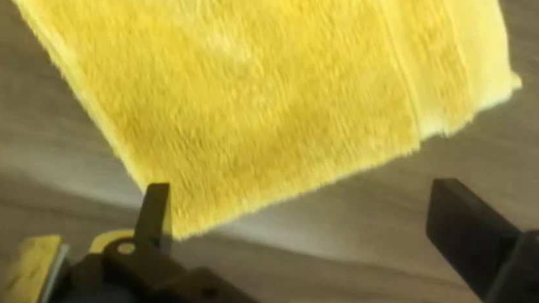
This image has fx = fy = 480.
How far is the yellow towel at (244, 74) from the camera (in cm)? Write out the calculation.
True size ≈ 20.3 cm
Opposite edges: (63, 74), (514, 74)
Size in the image = 514 − 63 = 451 px
Distance = focal length × true size / size in the image = 480 × 20.3 / 451 = 21.6 cm
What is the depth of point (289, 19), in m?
0.20
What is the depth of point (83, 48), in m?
0.20
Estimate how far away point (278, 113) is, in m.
0.22
